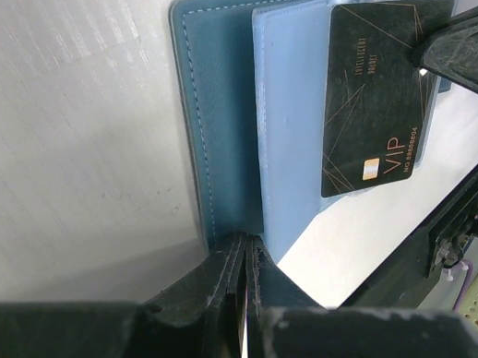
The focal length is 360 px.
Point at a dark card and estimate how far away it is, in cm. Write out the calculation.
Location: (378, 96)
Edges: (381, 184), (393, 2)
Apparent size = √((393 − 381)² + (184 − 2)²) = 182 px
Real size ≈ 8.7 cm
Depth = focal length × real size ÷ apparent size = 360 × 8.7 ÷ 182 = 17.2 cm
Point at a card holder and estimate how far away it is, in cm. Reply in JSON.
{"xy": [210, 25], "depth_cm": 10.6}
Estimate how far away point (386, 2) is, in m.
0.143
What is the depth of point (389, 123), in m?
0.175
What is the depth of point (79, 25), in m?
0.086
